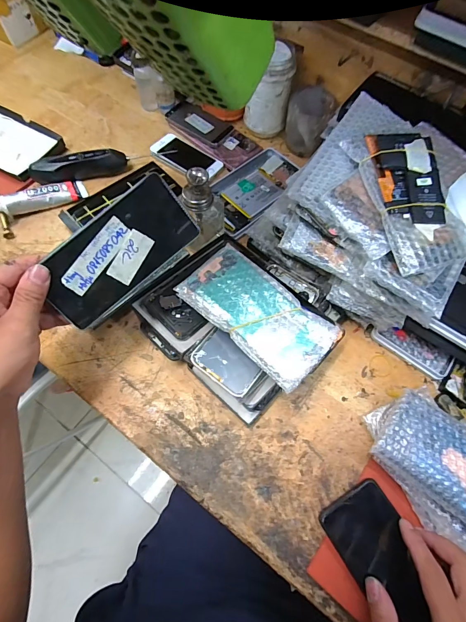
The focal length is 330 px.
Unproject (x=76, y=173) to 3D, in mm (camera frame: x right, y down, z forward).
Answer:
(-247, -216, 513)

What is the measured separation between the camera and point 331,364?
42.0cm

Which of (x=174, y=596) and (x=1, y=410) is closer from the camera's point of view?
(x=1, y=410)

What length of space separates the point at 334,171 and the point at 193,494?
1.237ft

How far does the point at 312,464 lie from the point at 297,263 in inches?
9.50

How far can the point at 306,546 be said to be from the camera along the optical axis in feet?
1.104

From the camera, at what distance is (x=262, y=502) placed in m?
0.352

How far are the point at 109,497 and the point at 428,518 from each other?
905 millimetres

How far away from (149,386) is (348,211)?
0.986 ft

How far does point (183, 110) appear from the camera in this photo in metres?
0.575

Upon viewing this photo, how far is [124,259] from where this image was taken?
318 mm

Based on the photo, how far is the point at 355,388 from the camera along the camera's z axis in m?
0.408

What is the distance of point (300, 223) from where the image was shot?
14.19 inches

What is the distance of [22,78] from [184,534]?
83.6 centimetres

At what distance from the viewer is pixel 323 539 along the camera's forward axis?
1.106 ft

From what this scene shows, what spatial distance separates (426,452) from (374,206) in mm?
260

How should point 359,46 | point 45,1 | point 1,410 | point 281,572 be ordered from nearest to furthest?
point 45,1
point 1,410
point 281,572
point 359,46

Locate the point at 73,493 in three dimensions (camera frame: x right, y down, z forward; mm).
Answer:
(-463, 530, 947)

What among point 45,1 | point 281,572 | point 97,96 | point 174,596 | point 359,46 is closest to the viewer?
point 45,1

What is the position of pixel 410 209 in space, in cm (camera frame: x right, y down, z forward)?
(17.2, -9.9, 31.7)

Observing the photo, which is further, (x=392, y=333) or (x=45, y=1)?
(x=392, y=333)

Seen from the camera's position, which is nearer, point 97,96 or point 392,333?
point 392,333

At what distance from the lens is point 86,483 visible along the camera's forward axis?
0.961 m
